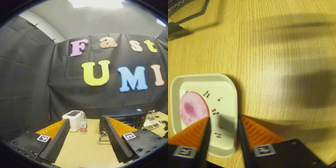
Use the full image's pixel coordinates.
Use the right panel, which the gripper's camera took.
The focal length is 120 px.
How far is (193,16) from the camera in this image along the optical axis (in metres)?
0.12

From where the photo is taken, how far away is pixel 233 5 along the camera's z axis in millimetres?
148

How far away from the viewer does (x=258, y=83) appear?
139 millimetres

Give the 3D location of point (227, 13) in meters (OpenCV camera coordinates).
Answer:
(-0.035, -0.136, 0.153)

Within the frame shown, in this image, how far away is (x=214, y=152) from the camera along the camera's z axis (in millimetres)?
143

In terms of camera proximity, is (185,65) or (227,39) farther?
(185,65)

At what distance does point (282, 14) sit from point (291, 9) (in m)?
0.02

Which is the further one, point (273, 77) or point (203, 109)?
point (203, 109)

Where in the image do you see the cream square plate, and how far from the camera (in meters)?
[226, 90], 0.152 meters

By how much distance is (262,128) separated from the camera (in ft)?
0.38

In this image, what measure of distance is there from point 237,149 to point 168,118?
0.19 m

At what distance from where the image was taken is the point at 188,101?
0.568ft

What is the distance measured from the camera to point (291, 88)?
0.411 ft

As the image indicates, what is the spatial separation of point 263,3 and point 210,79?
0.16 metres

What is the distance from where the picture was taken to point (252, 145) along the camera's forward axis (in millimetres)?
87

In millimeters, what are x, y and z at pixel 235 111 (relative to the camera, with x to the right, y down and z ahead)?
(-20, 39, 139)

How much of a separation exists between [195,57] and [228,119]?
133 mm

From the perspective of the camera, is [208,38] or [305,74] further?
[208,38]
